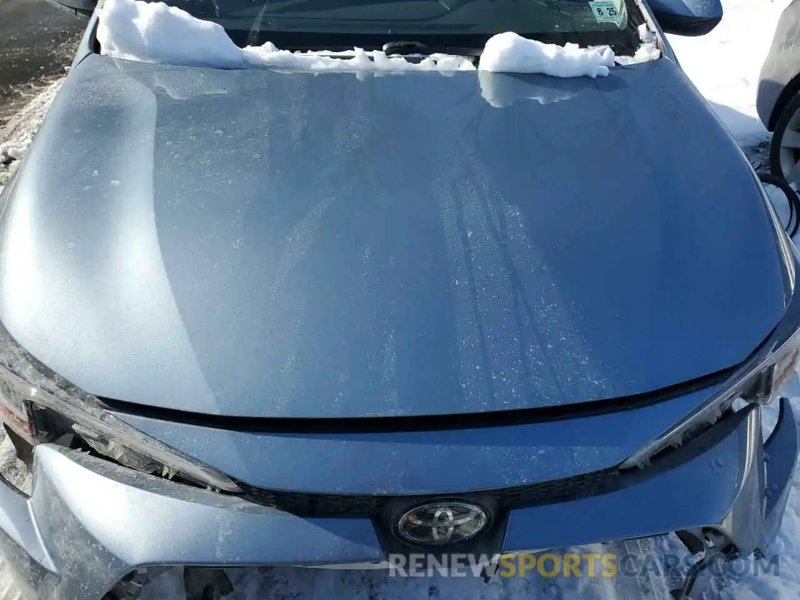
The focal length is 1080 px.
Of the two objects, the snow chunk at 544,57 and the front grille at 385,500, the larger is the front grille.
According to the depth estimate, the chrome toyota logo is 1.82 meters from the camera.
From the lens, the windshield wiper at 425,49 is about 2.58 meters away.
